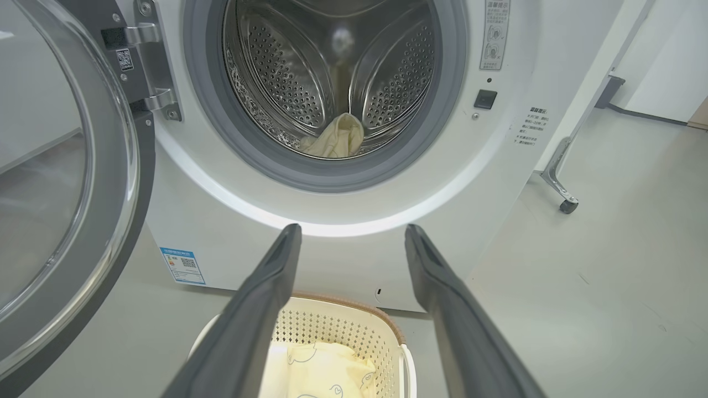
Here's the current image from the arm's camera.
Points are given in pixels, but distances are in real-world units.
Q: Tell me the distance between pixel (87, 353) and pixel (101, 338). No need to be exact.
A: 0.03 m
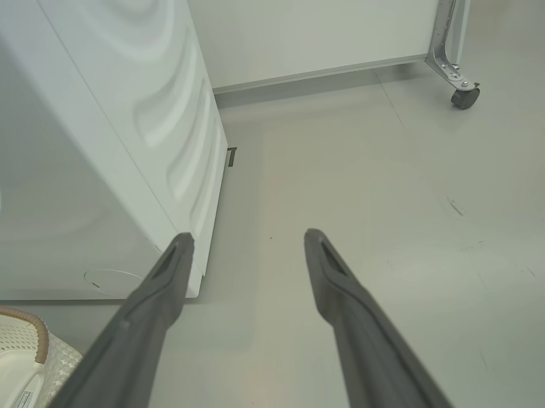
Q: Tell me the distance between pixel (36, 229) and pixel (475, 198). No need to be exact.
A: 0.68 m
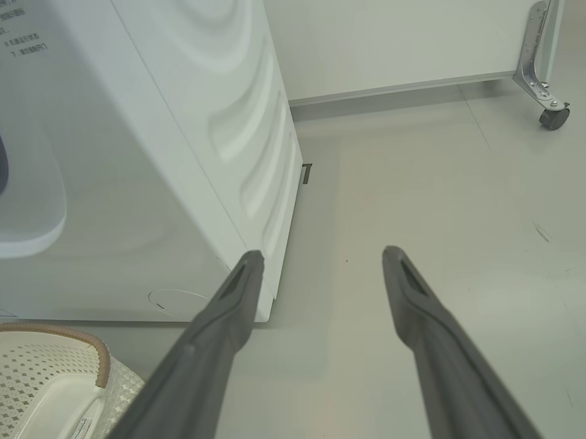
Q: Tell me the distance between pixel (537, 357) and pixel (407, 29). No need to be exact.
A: 0.69 m
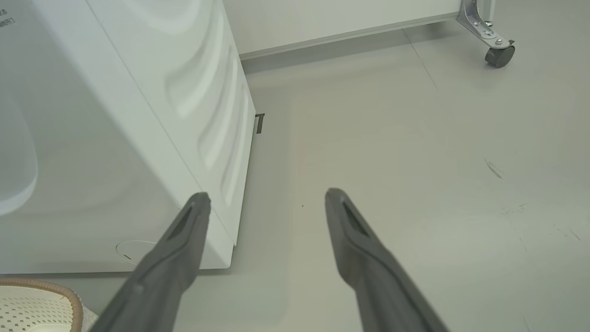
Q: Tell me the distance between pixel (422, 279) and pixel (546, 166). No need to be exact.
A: 0.31 m
